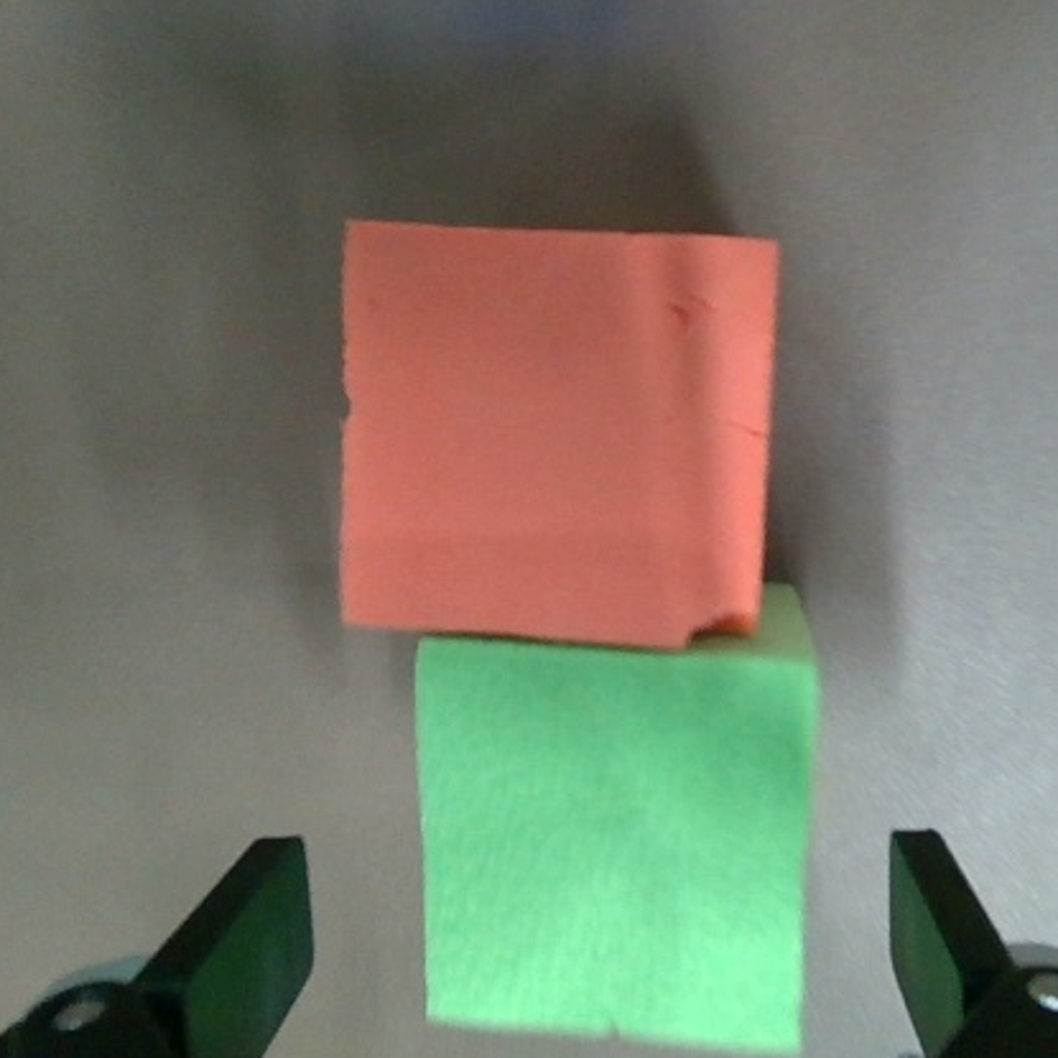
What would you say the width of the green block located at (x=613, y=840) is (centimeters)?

5.8 centimeters

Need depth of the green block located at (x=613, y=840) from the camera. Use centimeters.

14.7 centimeters

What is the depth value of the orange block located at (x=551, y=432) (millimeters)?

140 millimeters

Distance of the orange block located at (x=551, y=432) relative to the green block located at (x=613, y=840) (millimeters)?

62 millimeters

